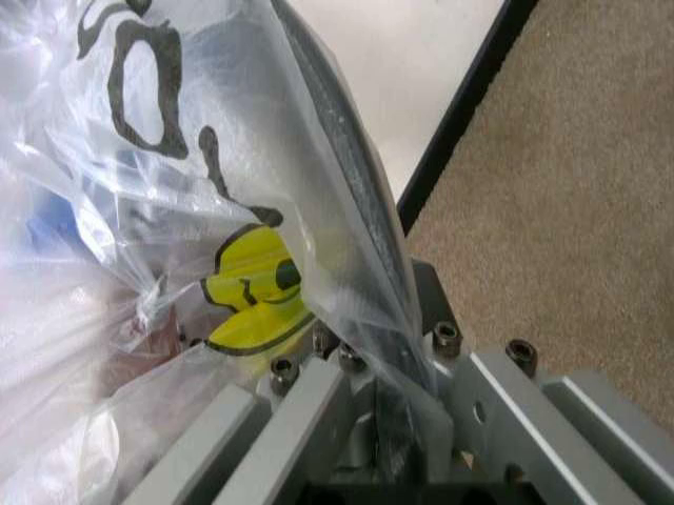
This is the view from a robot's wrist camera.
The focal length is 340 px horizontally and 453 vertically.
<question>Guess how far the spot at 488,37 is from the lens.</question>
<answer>about 49.5 centimeters</answer>
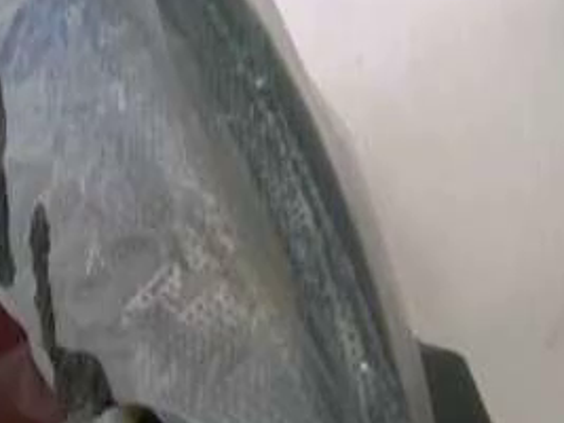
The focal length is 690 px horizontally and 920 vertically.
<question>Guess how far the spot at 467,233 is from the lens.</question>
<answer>about 51.8 centimeters</answer>
